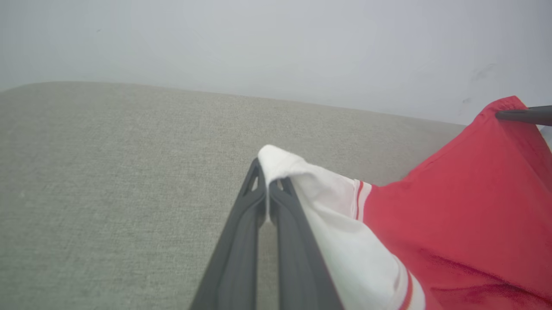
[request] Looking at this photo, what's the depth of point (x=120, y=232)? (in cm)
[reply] 15.5
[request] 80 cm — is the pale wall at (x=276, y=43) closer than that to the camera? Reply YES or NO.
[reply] YES
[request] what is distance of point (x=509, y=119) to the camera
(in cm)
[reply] 26.8
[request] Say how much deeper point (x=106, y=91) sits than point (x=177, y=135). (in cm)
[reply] 6.8
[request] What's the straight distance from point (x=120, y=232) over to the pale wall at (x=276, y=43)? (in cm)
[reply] 48.5
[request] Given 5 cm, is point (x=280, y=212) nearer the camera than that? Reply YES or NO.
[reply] NO
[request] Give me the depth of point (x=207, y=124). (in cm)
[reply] 28.9
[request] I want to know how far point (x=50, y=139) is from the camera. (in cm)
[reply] 21.4
